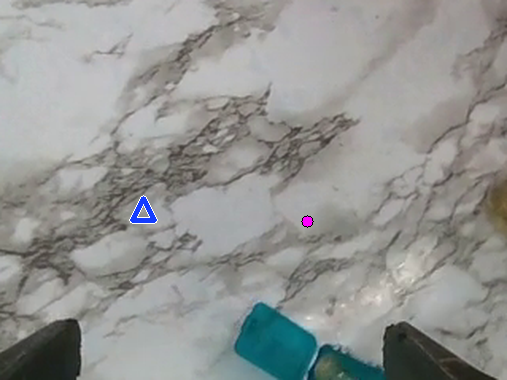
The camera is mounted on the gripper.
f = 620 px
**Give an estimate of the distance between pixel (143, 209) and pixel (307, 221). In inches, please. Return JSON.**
{"result_in": 3.6}

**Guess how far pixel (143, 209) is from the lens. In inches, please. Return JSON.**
{"result_in": 13.7}

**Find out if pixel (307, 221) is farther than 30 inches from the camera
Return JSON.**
{"result": false}

